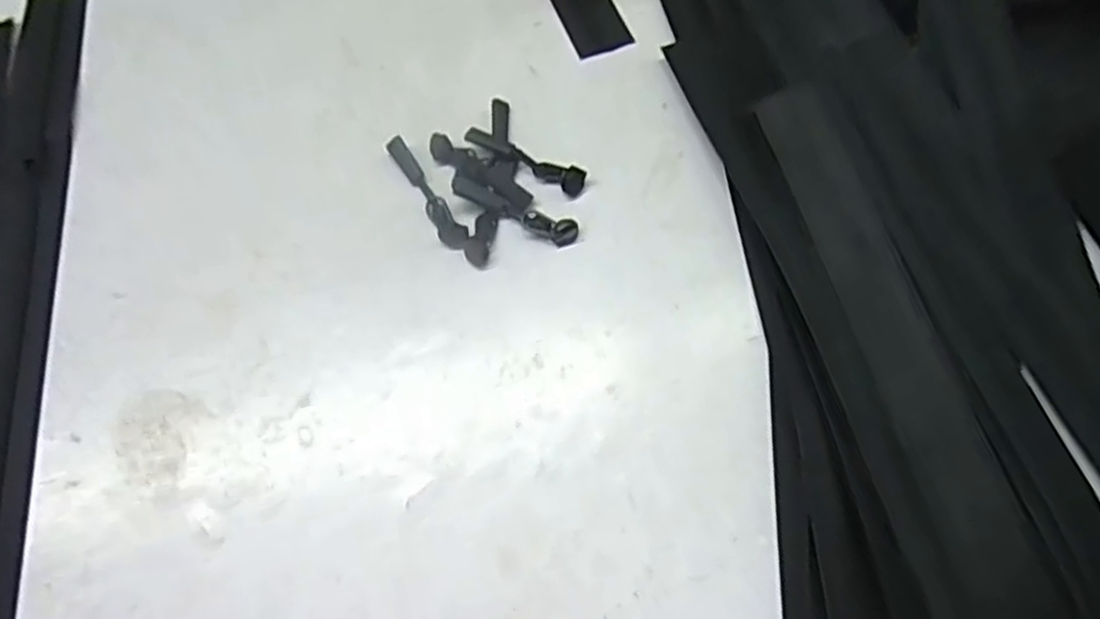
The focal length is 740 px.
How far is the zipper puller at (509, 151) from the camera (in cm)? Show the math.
Opposite edges: (469, 129), (583, 187)
Real size ≈ 6.2 cm
Apparent size = sqrt((583 - 469)^2 + (187 - 129)^2) = 128 px
Distance from the camera = focal length * real size / apparent size = 740 * 6.2 / 128 = 35.8 cm
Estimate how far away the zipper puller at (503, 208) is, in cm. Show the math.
Opposite edges: (452, 187), (577, 237)
Real size ≈ 6.3 cm
Apparent size = sqrt((577 - 452)^2 + (237 - 187)^2) = 135 px
Distance from the camera = focal length * real size / apparent size = 740 * 6.3 / 135 = 34.5 cm
